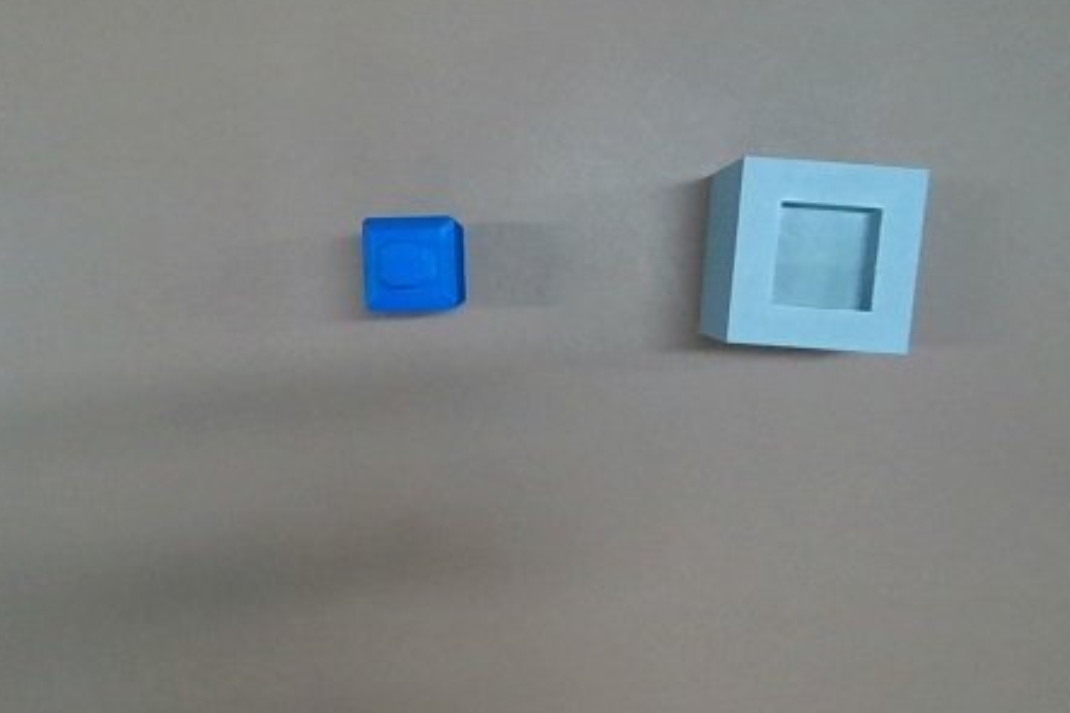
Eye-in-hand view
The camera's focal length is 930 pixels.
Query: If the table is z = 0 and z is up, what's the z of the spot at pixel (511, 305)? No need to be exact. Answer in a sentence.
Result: It's 0 mm up.
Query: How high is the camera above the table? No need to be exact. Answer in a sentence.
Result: It's 538 mm up.
